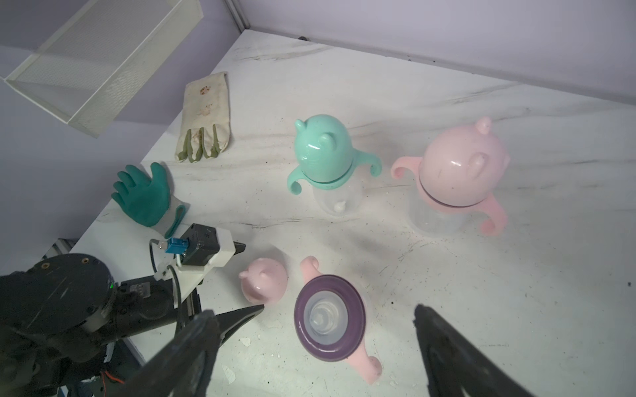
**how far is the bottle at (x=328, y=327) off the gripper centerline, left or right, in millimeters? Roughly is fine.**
right: 11mm

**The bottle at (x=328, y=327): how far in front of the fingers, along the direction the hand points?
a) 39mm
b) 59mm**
b

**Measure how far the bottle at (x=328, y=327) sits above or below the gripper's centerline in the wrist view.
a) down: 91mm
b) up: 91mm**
a

